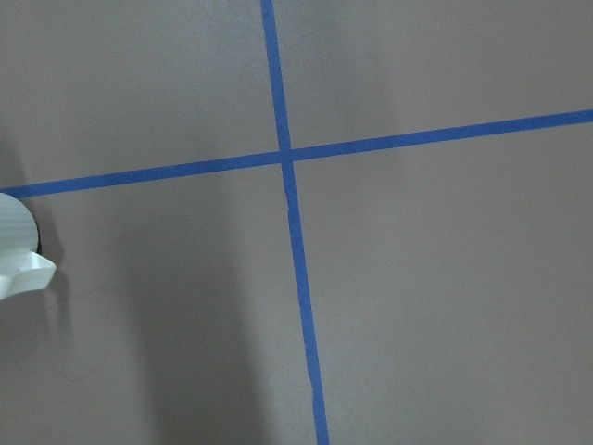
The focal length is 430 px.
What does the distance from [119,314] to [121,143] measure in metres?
0.14

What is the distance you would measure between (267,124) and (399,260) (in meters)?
0.16

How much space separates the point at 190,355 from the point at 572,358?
31.9 cm

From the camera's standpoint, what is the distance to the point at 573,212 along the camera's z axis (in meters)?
0.35

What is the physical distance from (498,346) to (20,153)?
43.2 cm

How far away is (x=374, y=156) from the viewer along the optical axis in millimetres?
356

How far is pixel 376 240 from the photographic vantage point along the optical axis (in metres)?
0.36

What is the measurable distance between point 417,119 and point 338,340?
196 mm

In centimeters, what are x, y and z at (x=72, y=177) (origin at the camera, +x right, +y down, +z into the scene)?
(-18.9, -3.7, 35.9)

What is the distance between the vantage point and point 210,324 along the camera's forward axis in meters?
0.36

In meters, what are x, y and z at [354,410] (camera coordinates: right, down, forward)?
(0.047, 0.158, 0.358)

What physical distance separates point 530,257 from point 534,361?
0.09m

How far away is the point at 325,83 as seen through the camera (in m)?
0.36

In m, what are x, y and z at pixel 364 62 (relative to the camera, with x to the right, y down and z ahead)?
(0.055, -0.131, 0.355)

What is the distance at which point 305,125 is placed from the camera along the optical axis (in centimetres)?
35.6

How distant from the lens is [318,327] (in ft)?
1.18

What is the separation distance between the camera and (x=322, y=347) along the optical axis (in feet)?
1.18

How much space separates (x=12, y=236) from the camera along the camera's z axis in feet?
1.08
